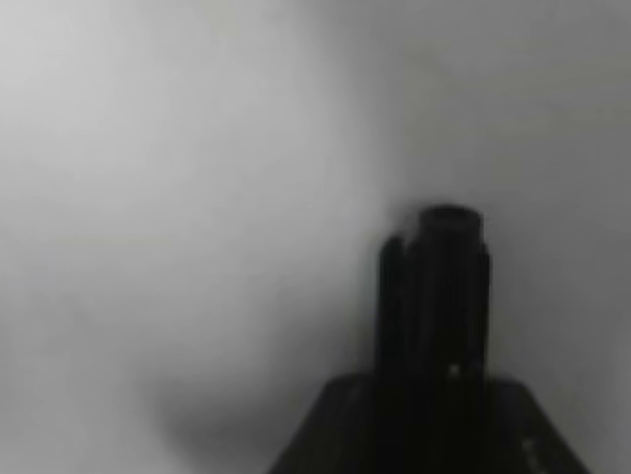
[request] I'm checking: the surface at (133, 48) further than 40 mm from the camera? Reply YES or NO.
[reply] YES
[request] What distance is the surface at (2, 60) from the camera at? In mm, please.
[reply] 105 mm
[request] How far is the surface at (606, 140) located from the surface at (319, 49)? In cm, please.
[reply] 3.6 cm
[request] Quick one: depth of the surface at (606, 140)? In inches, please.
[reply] 4.1 in
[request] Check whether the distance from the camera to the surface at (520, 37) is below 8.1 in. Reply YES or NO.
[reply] YES
